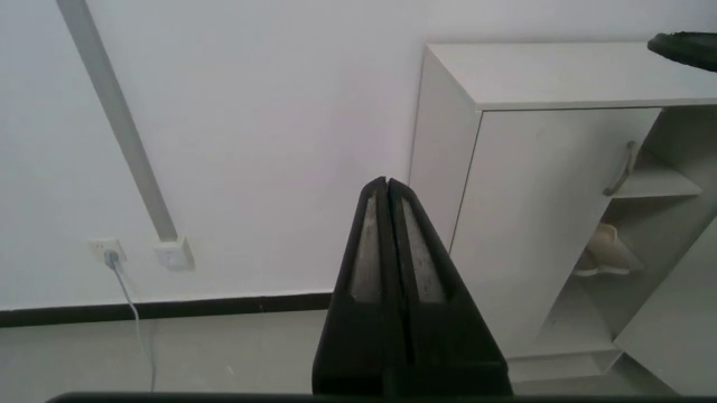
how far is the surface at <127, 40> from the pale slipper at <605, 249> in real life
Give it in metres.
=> It comes to 1.085 m.
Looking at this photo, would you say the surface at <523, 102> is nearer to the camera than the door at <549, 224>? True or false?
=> true
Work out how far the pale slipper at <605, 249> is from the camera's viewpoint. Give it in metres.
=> Its depth is about 0.845 m.
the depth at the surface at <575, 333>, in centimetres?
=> It's 93.3 cm away.
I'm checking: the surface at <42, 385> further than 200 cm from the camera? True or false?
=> false
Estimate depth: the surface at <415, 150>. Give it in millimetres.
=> The surface at <415, 150> sits about 781 mm away.
